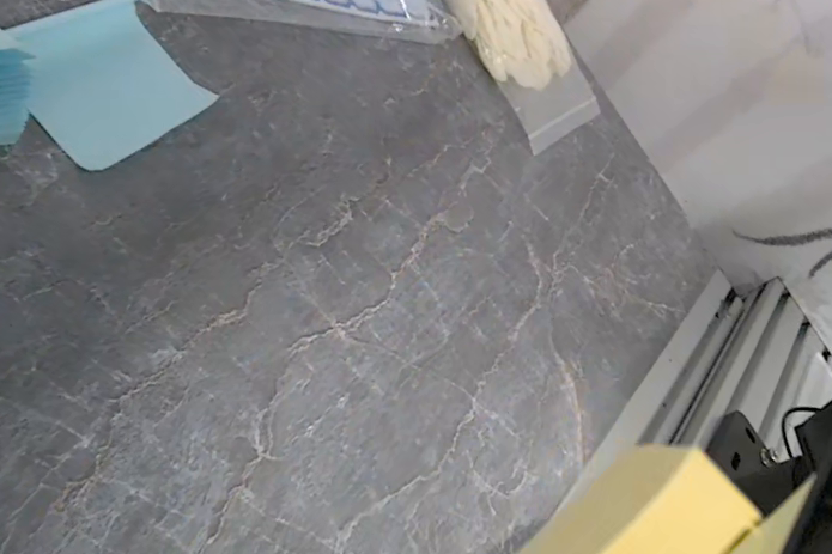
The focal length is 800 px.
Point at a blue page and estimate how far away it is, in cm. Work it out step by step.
Location: (113, 95)
Edges: (65, 11), (148, 144)
Span in the image = √((148 − 65)² + (144 − 11)²) = 157 px
Actual span ≈ 6.3 cm
Depth = focal length × actual span / span in the image = 800 × 6.3 / 157 = 32.1 cm
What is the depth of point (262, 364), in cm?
32.2
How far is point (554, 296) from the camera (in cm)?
47.9
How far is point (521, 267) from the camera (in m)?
0.472
